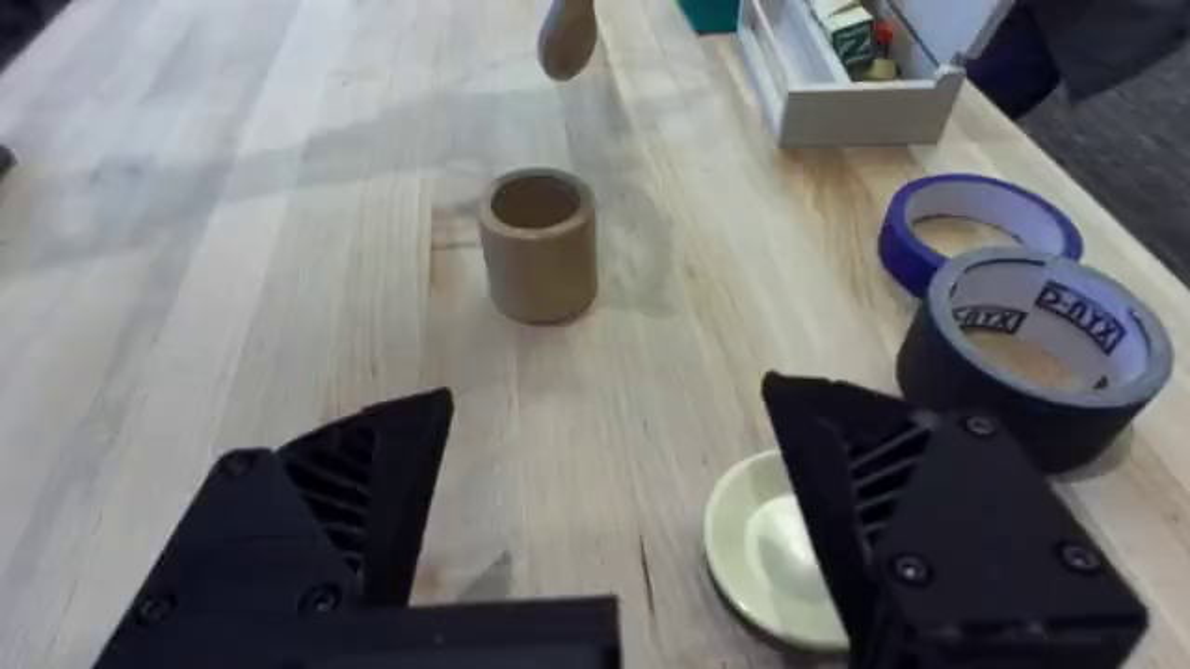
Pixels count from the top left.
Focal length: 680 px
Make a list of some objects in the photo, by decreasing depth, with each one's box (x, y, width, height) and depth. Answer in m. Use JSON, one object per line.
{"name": "white box", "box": [738, 0, 275, 147], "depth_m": 0.437}
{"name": "blue tape roll", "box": [878, 175, 206, 122], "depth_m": 0.388}
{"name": "brown cardboard cup", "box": [480, 169, 117, 156], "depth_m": 0.360}
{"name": "black tape roll", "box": [896, 249, 277, 225], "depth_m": 0.289}
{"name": "white saucer", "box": [703, 450, 145, 202], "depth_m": 0.260}

